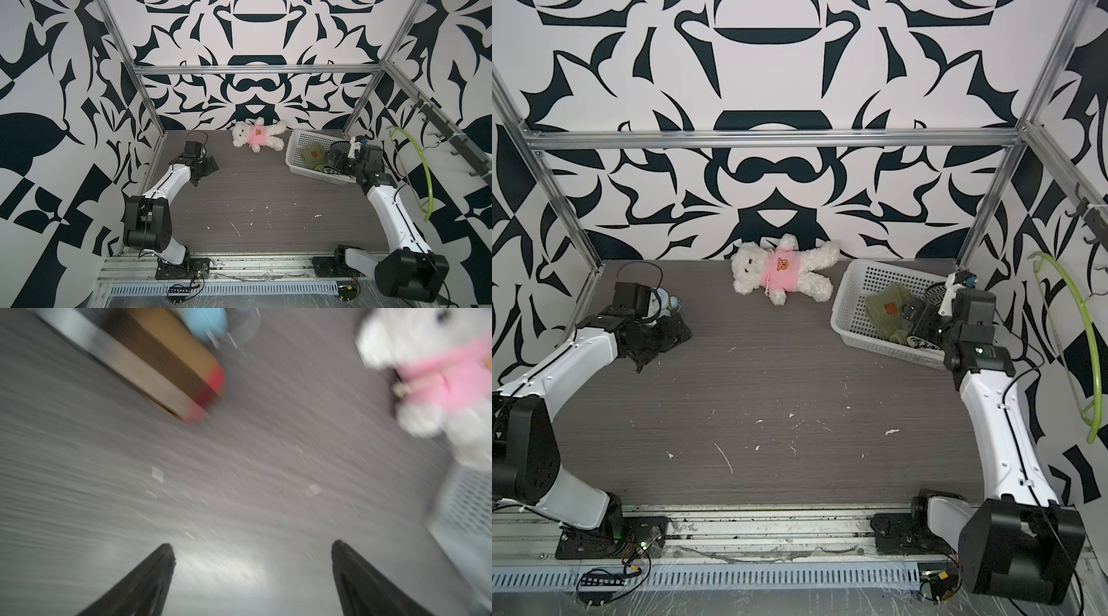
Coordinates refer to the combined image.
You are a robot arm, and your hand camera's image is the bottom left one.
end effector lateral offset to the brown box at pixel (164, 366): Left: 2.6in
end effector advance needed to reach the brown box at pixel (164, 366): 3.4in
